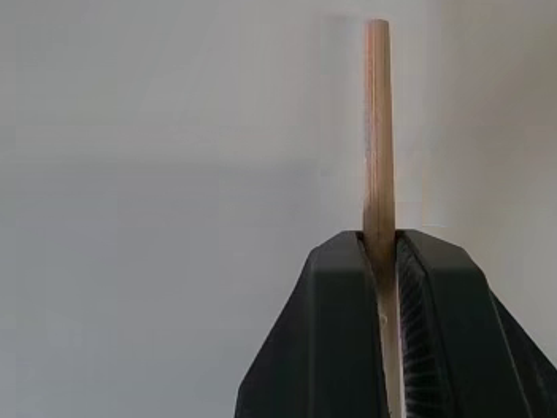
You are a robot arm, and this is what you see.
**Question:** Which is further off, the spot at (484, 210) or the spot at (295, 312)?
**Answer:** the spot at (484, 210)

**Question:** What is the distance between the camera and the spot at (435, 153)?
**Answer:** 10.7 centimeters

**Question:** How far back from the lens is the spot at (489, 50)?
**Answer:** 10.8 centimeters

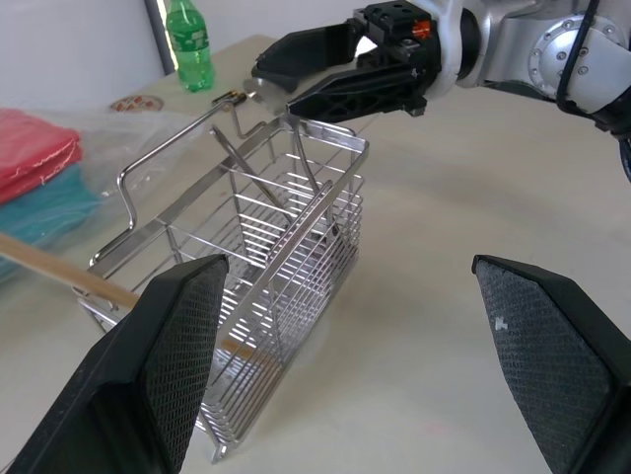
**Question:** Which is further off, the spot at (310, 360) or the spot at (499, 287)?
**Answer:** the spot at (310, 360)

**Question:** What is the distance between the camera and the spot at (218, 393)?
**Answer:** 25.4 centimeters

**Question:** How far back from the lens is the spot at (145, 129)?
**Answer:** 44.7 centimeters

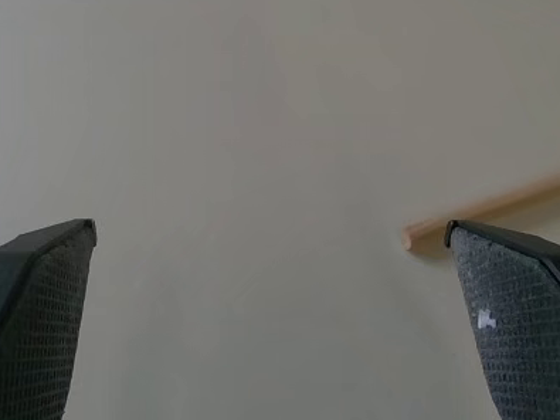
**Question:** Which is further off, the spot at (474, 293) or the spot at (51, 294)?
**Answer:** the spot at (474, 293)

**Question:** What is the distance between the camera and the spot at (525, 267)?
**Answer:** 8.2 centimeters

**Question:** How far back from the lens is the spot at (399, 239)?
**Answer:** 18.1 centimeters

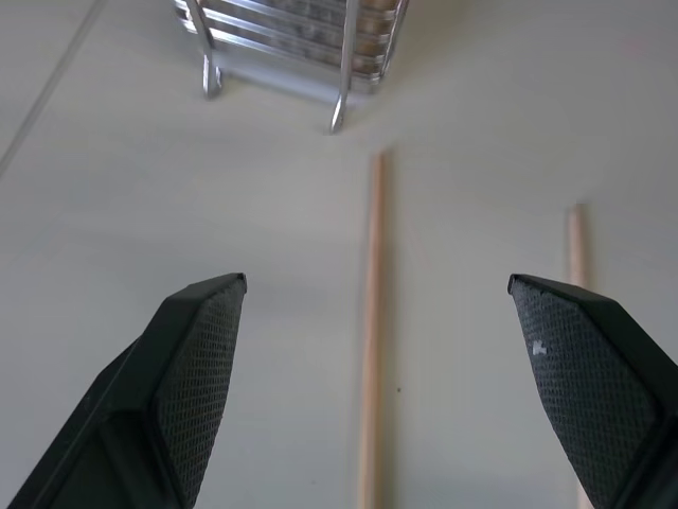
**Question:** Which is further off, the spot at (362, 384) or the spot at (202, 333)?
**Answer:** the spot at (362, 384)

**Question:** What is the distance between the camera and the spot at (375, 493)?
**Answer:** 14.0 centimeters

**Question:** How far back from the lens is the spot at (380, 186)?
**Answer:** 16.7 centimeters

